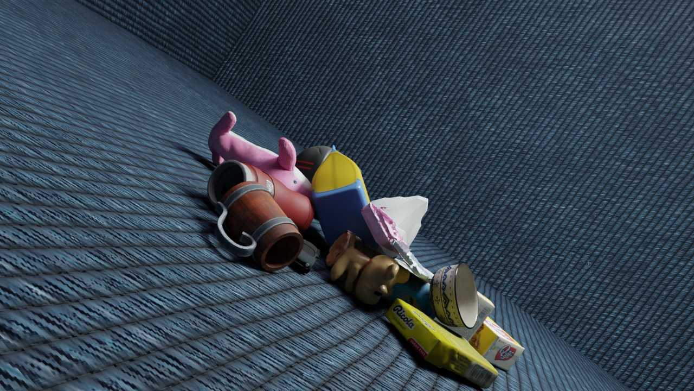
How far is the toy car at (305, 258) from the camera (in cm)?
79.5
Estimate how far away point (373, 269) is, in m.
0.758
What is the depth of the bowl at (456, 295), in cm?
88.8
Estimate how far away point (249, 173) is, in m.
0.794
